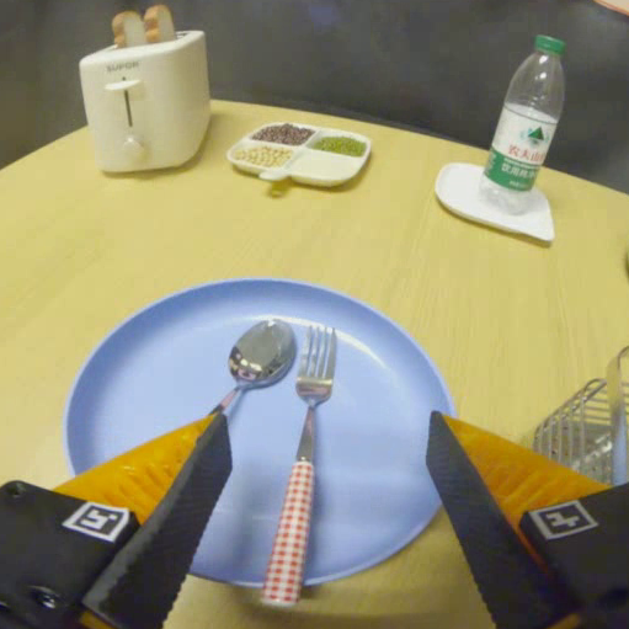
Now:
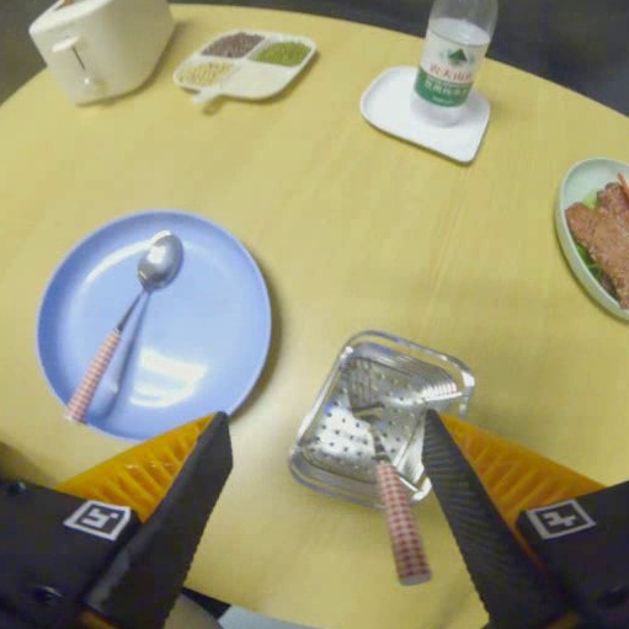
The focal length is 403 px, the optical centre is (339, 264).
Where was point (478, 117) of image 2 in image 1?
[540, 207]
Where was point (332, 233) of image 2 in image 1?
[456, 312]
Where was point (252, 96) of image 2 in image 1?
[322, 181]
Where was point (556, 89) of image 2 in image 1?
[581, 181]
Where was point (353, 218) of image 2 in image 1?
[471, 296]
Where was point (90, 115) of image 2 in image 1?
[122, 186]
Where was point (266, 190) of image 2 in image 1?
[367, 270]
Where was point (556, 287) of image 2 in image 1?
out of view
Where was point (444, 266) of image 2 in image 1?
[570, 335]
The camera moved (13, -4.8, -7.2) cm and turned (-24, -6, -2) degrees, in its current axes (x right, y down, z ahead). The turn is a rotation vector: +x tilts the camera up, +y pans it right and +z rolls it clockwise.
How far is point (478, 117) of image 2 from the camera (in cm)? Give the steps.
Match in image 1: (540, 207)
Lens distortion: too large to triangulate
Depth by eye ≈ 42.1 cm
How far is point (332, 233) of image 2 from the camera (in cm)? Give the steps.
Match in image 1: (456, 312)
Lens distortion: too large to triangulate
Depth by eye ≈ 36.0 cm
